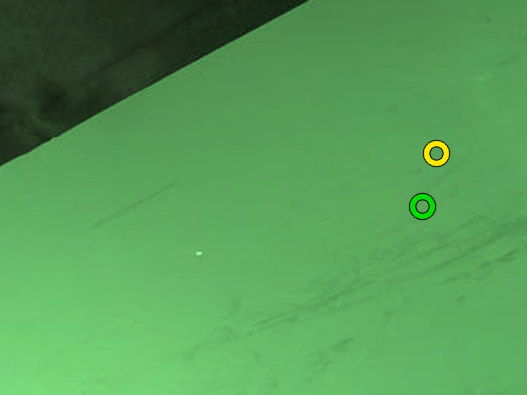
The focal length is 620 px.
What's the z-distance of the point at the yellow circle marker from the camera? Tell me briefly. It's 67 centimeters away.
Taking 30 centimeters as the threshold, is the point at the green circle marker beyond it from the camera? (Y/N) Y
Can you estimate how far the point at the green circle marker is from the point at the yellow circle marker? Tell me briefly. About 6 centimeters.
